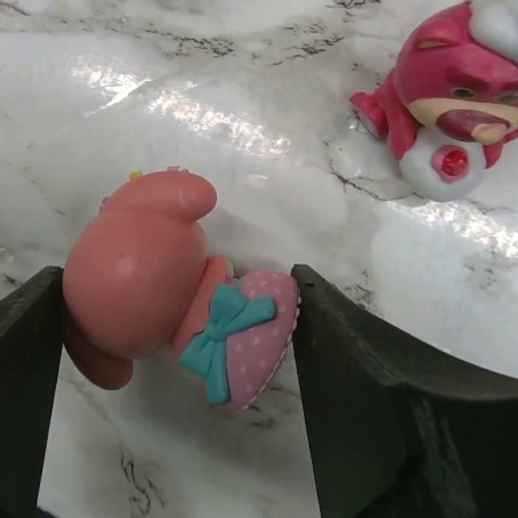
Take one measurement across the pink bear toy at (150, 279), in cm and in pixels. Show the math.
Actual size ≈ 5.6 cm
Edges: (66, 264), (298, 307)
Size in the image = √((298 - 66)² + (307 - 264)²) = 236 px
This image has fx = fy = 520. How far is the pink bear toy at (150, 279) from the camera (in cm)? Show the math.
Depth = focal length × actual size / size in the image = 520 × 5.6 / 236 = 12.3 cm
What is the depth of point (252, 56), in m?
0.175
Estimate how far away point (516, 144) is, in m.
0.161
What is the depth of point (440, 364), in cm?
8.0
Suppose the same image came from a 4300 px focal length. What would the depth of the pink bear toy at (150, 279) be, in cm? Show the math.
Depth = focal length × actual size / size in the image = 4300 × 5.6 / 236 = 102.0 cm
